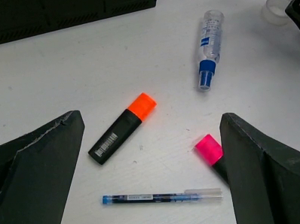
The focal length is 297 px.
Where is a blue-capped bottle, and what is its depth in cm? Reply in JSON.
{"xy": [208, 49], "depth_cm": 41.9}
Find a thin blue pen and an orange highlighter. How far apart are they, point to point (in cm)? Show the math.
Thin blue pen: pixel (163, 198), depth ≈ 34.2 cm
Orange highlighter: pixel (122, 128), depth ≈ 36.8 cm
Gap across the image ≈ 9.4 cm
Depth gap = 36.8 - 34.2 = 2.6 cm
Total distance = √(gap across the image² + depth gap²) = √(9.4² + 2.6²) = 9.8 cm
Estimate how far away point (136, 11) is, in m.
0.47
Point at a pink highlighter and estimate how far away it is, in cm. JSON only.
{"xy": [208, 149], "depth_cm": 36.5}
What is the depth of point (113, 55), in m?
0.43
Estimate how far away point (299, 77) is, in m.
0.45
